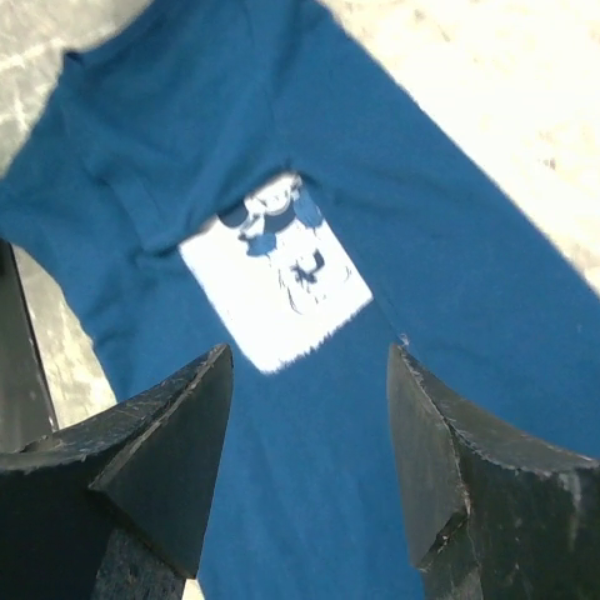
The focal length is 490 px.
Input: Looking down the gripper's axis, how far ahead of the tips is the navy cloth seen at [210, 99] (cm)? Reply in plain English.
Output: Roughly 27.7 cm ahead of the tips.
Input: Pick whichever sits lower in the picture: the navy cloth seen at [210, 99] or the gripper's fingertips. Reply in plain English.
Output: The gripper's fingertips are lower in the picture.
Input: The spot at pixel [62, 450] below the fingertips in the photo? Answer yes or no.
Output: Yes.
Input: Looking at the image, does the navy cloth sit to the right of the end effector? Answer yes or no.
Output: no
